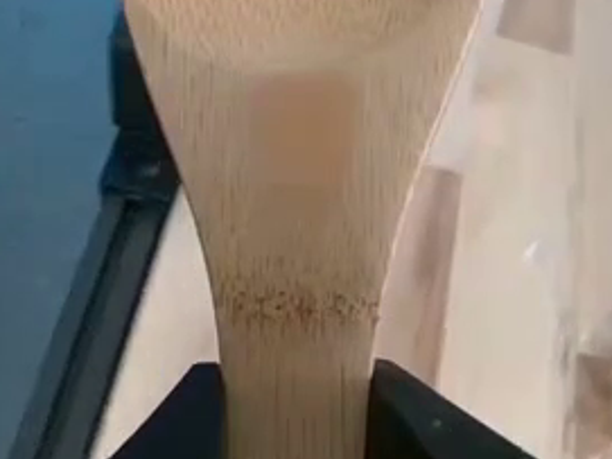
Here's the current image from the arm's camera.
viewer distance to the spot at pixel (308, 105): 9.9 cm.
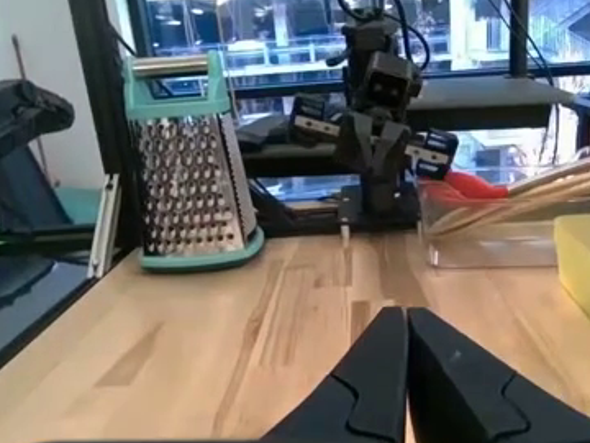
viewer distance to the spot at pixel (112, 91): 74.2 cm.
